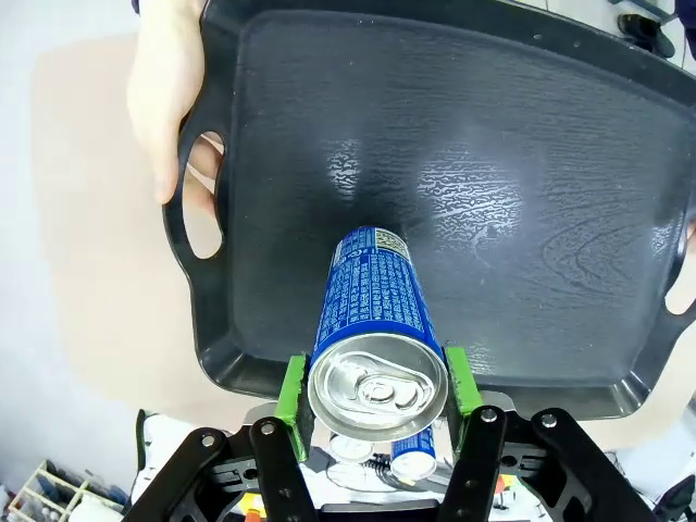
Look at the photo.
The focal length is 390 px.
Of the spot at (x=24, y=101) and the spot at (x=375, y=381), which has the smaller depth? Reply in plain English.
The spot at (x=375, y=381).
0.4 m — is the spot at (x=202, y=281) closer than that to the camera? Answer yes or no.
Yes
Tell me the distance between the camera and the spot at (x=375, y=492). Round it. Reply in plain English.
0.84 m or so.
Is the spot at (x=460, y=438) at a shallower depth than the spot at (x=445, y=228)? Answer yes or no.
Yes
